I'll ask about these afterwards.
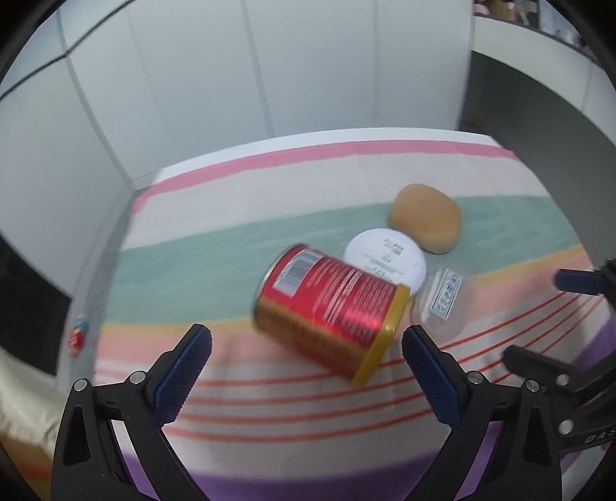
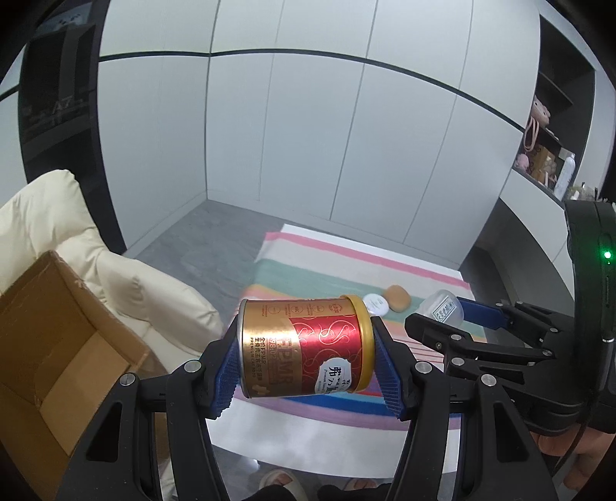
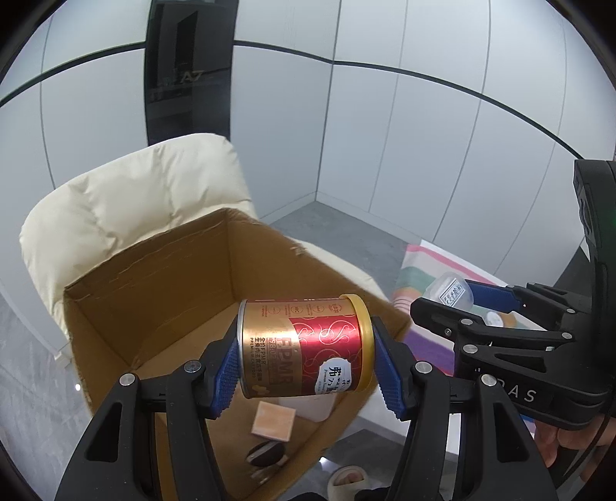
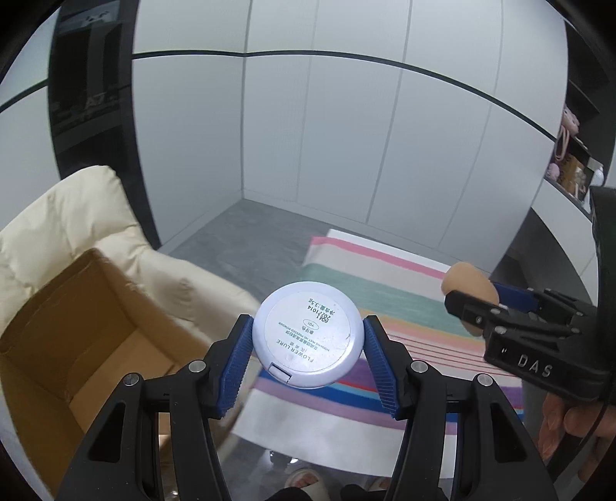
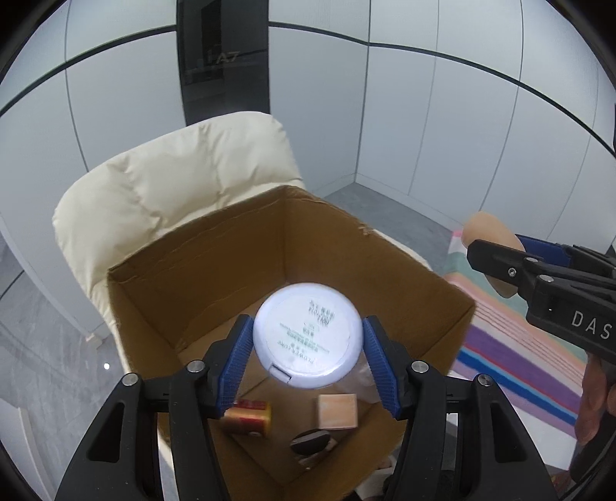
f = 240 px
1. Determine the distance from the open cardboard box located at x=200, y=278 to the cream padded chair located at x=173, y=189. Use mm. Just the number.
189
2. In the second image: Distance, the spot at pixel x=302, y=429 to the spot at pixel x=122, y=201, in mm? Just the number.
1179
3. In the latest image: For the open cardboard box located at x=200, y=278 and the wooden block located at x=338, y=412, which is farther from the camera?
open cardboard box
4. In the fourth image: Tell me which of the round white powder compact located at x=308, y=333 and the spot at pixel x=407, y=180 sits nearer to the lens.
round white powder compact located at x=308, y=333
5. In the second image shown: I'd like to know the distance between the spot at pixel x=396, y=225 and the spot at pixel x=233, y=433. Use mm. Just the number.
1309
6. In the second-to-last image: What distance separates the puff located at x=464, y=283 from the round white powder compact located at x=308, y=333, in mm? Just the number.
138
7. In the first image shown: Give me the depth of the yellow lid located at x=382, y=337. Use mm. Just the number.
82
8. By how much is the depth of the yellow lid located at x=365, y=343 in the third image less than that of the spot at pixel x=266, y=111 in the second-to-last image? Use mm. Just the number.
1097
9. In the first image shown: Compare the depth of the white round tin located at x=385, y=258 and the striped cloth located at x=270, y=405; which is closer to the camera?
striped cloth
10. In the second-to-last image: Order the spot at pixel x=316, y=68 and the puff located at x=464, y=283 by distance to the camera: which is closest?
puff located at x=464, y=283
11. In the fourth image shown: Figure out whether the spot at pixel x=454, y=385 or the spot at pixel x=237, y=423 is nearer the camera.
spot at pixel x=454, y=385
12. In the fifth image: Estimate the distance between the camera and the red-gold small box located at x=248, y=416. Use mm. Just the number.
245
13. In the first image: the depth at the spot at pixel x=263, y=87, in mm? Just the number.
756
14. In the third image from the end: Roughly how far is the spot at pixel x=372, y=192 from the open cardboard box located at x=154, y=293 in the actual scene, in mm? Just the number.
1407
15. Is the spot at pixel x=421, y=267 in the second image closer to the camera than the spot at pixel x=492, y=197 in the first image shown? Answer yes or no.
No
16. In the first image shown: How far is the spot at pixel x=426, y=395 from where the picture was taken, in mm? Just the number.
77
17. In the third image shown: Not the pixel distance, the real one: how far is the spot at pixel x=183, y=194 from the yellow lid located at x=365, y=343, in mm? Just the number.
468
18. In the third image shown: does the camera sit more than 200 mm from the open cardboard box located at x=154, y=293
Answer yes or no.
Yes
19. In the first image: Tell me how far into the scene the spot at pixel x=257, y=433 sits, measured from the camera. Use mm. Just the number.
107
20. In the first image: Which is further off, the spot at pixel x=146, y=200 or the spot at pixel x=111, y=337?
spot at pixel x=146, y=200
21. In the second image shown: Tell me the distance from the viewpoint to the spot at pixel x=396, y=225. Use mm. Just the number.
1310
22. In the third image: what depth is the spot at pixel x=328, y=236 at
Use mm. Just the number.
1426
